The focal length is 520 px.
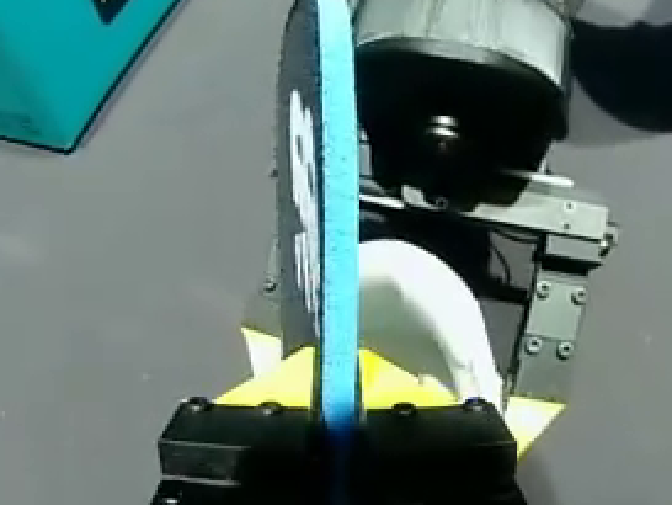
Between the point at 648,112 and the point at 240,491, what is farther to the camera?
the point at 648,112

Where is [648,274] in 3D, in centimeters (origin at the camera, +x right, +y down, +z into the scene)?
(16.1, 1.7, 23.7)

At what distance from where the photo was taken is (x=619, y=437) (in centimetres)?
20.4

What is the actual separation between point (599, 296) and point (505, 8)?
0.17 metres

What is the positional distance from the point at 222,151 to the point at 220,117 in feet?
0.10

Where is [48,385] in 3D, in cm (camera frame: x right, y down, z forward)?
(-15.4, 7.7, 24.5)

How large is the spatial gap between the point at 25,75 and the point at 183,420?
10.52 inches

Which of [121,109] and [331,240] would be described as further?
[121,109]

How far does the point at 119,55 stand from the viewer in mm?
336

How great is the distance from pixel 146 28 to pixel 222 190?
0.17 metres

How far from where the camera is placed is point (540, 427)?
0.17 meters

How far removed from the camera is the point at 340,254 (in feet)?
0.32

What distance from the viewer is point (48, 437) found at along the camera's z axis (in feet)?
0.76

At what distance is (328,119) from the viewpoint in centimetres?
9.7

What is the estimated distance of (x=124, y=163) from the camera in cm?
30.9

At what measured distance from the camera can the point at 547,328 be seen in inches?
6.76

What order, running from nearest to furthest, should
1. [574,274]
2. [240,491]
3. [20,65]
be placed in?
[240,491]
[574,274]
[20,65]

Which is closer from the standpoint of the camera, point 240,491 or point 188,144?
point 240,491

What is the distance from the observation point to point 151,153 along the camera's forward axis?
31.1cm

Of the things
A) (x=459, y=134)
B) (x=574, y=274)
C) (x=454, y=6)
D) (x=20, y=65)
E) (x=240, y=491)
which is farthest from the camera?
(x=20, y=65)

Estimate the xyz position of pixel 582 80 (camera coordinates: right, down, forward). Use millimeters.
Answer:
(162, -109, 302)

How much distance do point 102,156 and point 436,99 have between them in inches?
10.09

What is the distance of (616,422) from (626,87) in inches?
8.52
